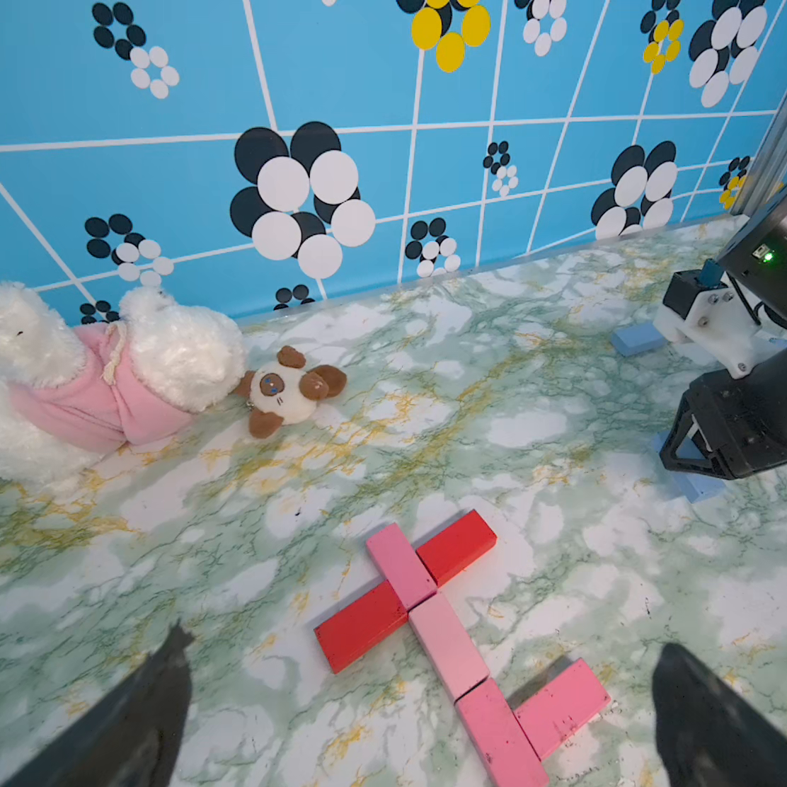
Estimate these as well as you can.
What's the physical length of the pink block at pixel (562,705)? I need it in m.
approx. 0.059 m

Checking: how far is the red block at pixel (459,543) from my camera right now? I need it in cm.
approx. 38.3 cm

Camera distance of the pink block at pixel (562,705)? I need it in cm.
approx. 31.1 cm

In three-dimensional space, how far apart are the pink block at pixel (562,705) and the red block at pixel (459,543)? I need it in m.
approx. 0.123 m

